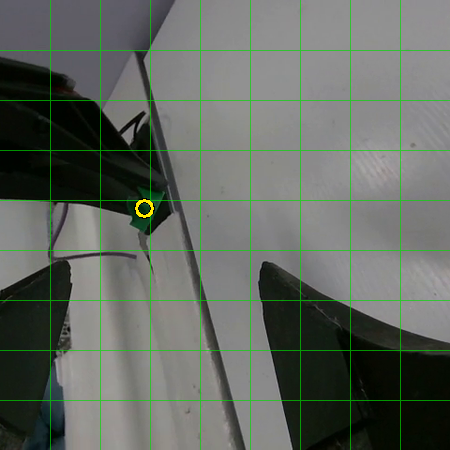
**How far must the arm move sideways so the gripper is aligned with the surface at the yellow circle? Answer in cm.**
Left by 1.3 centimetres

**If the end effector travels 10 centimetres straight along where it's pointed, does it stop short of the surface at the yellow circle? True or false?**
False

